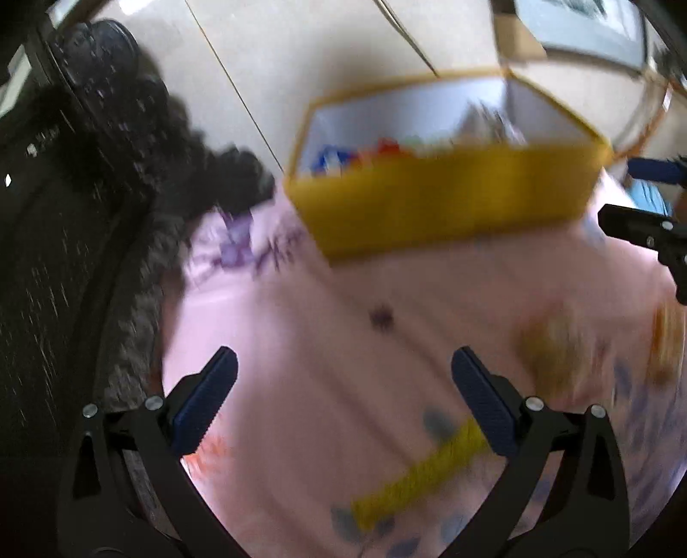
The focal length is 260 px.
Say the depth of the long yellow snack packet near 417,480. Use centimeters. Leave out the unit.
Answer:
14.4
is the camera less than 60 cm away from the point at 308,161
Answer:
Yes.
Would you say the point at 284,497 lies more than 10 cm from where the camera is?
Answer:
Yes.
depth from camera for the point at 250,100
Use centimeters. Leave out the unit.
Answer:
34.4
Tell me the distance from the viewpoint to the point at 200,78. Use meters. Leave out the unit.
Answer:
0.288
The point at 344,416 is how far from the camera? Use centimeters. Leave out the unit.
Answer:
20.7
